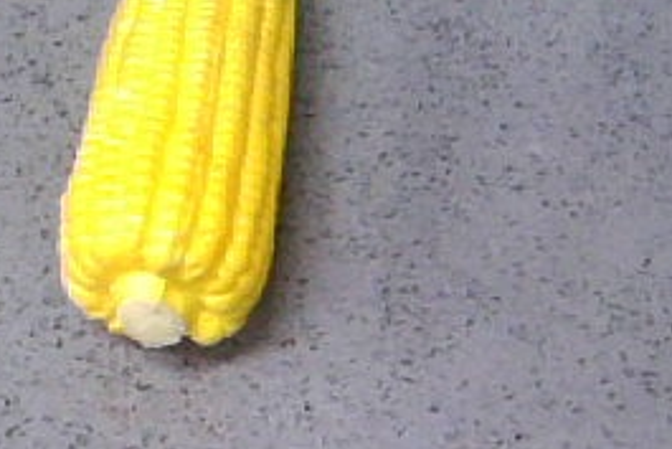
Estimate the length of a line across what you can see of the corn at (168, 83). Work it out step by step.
Physical size ≈ 4.9 cm
Edges: (96, 75), (288, 97)
Size in the image = √((288 − 96)² + (97 − 75)²) = 193 px
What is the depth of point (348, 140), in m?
0.35
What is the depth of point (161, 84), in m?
0.30
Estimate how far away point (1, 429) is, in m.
0.29
